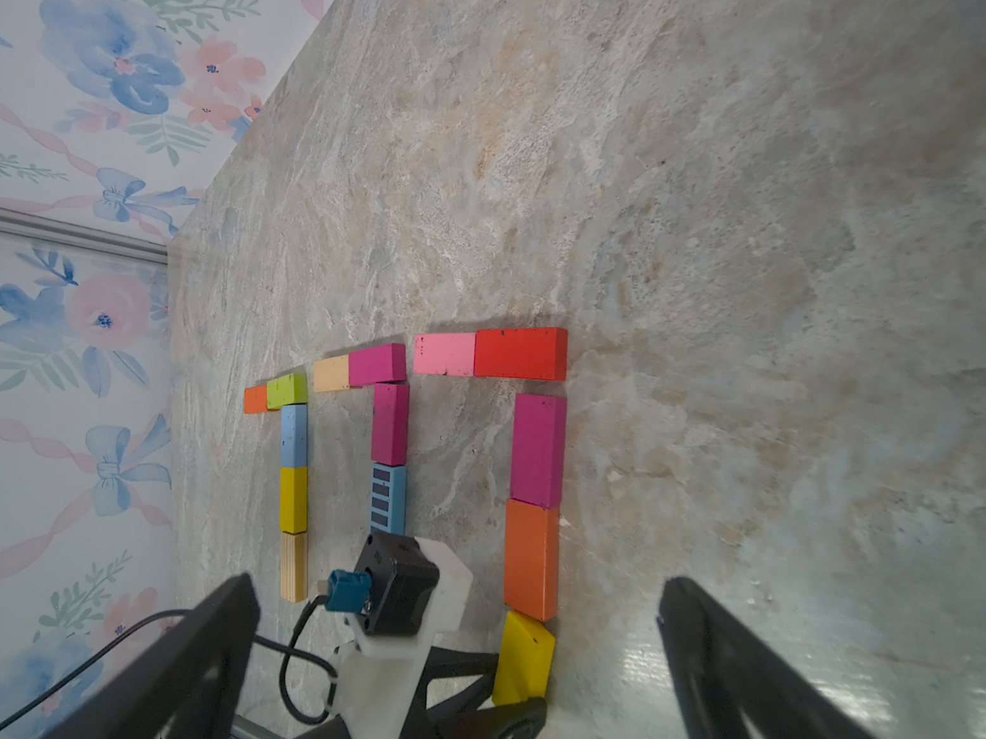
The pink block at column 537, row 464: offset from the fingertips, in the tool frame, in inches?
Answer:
1.6 right, then 3.2 down, then 5.6 forward
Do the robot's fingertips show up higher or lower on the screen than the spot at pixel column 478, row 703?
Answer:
higher
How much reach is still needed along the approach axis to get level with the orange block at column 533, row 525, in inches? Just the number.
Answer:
5.0
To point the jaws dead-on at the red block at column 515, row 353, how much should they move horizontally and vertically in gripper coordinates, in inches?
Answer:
1.2 right, then 1.2 down
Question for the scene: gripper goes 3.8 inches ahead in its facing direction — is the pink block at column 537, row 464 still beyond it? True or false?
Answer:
true
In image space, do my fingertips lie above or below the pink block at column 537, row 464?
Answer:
below
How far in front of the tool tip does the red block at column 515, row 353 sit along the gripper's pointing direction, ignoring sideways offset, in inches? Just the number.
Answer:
7.2
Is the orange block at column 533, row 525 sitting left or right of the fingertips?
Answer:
right
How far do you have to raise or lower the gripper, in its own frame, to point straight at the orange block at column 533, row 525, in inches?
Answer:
4.4 down
